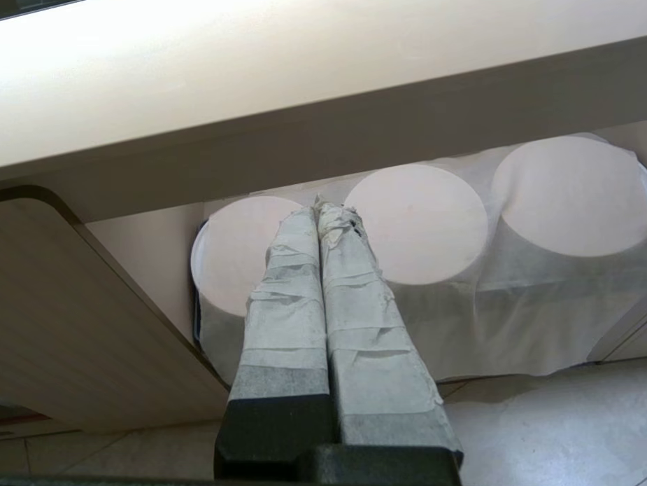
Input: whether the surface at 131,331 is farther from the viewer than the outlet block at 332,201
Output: Can't see any outlet block
